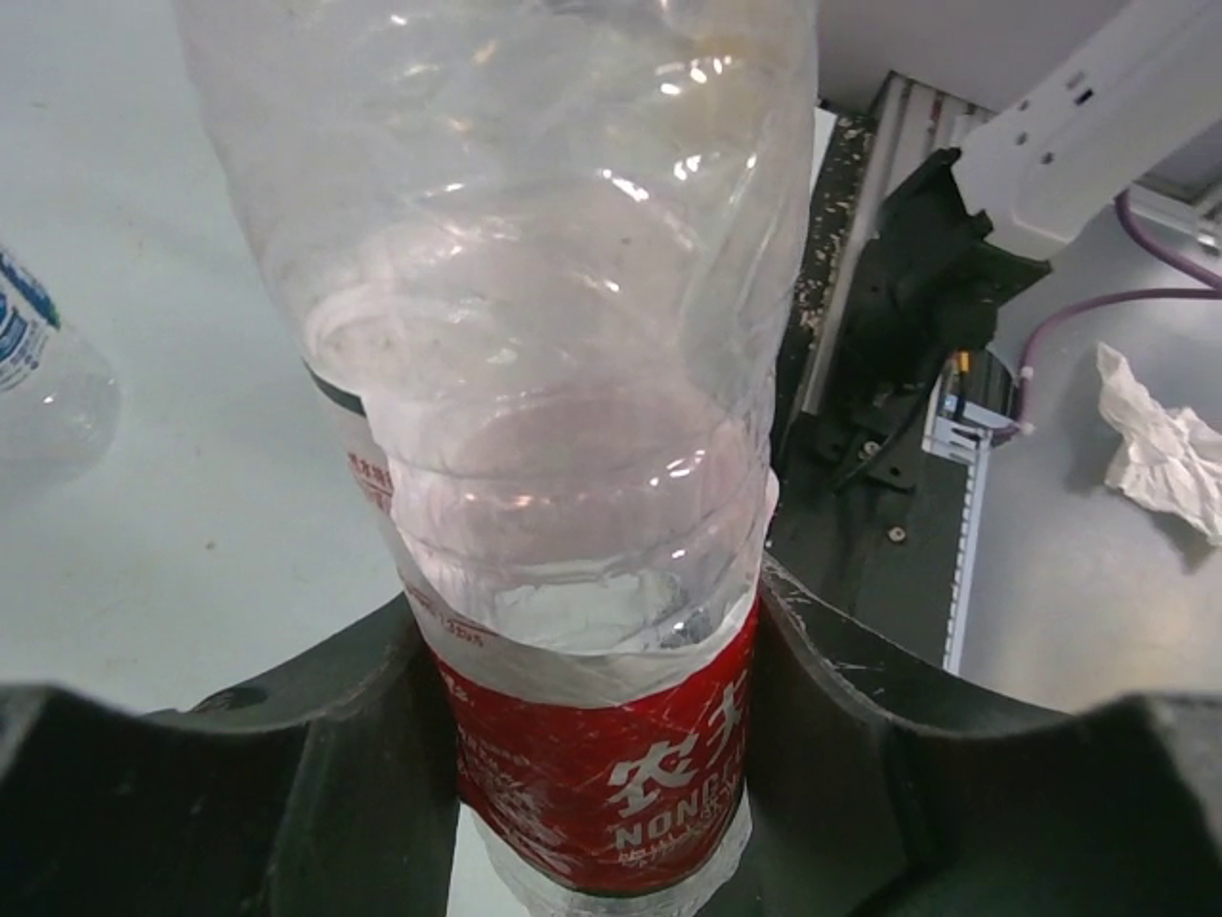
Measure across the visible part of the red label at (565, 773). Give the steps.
True size: about 4.3 cm
Edge pixels: (463, 791), (743, 742)
Apparent size = sqrt((743 - 463)^2 + (791 - 742)^2) = 284 px
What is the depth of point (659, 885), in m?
0.113
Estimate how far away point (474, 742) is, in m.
0.100
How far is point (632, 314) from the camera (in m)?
0.070
